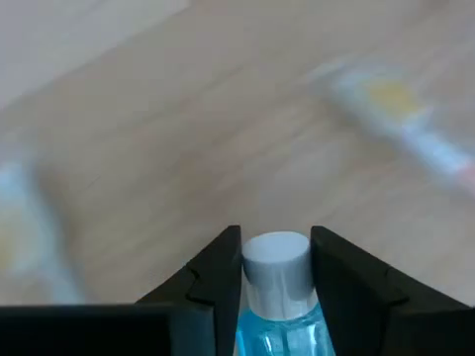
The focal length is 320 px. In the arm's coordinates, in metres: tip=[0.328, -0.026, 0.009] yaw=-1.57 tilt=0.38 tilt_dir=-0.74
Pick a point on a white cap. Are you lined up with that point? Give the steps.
White cap: at (275, 259)
Spot straight below the gripper: (275, 236)
Gap right in the image ~ -0.005 m
Gap up in the image ~ -0.003 m
Image right, in the arm's axes = (cos(yaw), sin(yaw)) = (cos(-1.57), sin(-1.57)) = (0.001, -1.000)
Image up, in the arm's axes = (-sin(yaw), cos(yaw)) = (1.000, 0.001)
Move = gap right * image right + gap up * image up = -0.005 * (0.001, -1.000) + (-0.003) * (1.000, 0.001) = (-0.003, 0.005) m
New position = tip + move = (0.328, -0.026) + (-0.003, 0.005) = (0.325, -0.021) m
Length of the move = sqrt((-0.003)**2 + 0.005**2) = 0.006 m
Lined up (within 0.02 m)? 0.006 < 0.02, so yes
